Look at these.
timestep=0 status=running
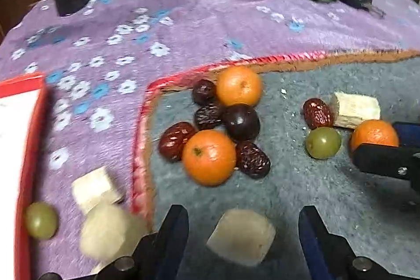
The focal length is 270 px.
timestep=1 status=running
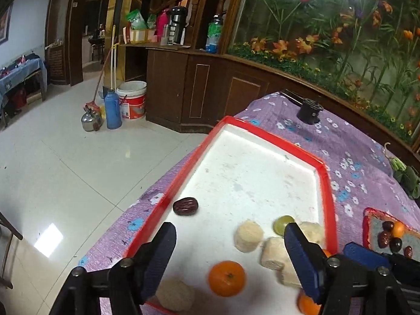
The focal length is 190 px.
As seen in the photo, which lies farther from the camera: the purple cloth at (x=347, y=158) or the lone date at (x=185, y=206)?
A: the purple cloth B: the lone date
A
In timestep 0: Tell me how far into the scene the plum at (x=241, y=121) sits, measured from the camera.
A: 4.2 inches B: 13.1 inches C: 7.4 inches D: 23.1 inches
C
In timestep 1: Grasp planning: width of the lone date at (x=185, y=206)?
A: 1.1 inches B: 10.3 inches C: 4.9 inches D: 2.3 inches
A
